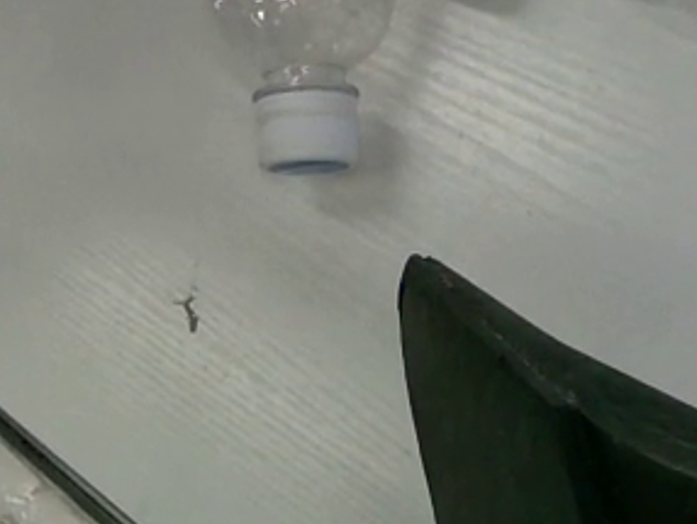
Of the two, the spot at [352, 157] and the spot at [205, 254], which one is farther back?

the spot at [205, 254]

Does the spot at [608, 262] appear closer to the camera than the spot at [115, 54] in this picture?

yes

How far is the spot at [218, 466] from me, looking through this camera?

0.327 metres

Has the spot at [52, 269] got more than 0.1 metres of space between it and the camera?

yes

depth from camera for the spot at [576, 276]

0.298 metres

